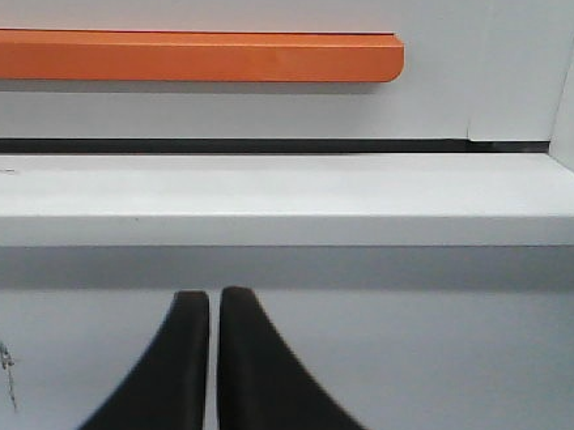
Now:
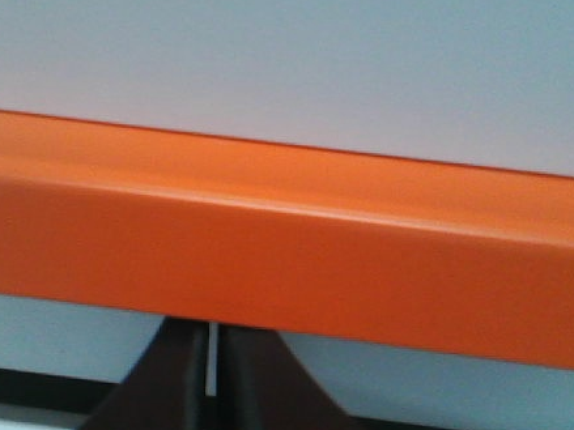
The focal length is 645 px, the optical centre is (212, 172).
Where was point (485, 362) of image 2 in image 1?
[239, 105]
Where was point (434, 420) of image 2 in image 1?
[229, 138]
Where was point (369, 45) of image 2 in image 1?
out of view
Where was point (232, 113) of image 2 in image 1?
[135, 13]
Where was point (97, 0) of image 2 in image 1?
out of view
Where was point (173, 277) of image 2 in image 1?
[122, 62]
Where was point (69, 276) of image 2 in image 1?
[89, 65]
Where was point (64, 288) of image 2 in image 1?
[88, 68]
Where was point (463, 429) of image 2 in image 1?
[240, 141]
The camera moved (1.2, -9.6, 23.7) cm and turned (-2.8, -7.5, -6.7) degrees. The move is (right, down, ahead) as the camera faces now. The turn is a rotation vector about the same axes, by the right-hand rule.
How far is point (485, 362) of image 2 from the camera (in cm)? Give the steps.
Same point in image 1: (239, 105)
Lens distortion: small
Corrected for the turn = (239, 105) rotated by (2.8, 7.5, 6.7) degrees = (335, 80)
Disparity in y = 80 - 362 = -282 px
Pixels from centre = 80 - 172 = -92 px
Depth = (focal length · move down - pixels from centre · move ahead) / disparity = (645 · (-9.6) - (-92) · 23.7) / (-282) = (-6192 - (-2180.4)) / (-282) = -4011.6 / (-282) = 14.2 cm
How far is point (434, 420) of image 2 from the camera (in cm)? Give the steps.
Same point in image 1: (229, 138)
Lens distortion: small
Corrected for the turn = (229, 138) rotated by (2.8, 7.5, 6.7) degrees = (320, 113)
Disparity in y = 113 - 420 = -307 px
Pixels from centre = 113 - 172 = -59 px
Depth = (focal length · move down - pixels from centre · move ahead) / disparity = (645 · (-9.6) - (-59) · 23.7) / (-307) = (-6192 - (-1398.3)) / (-307) = -4793.7 / (-307) = 15.6 cm
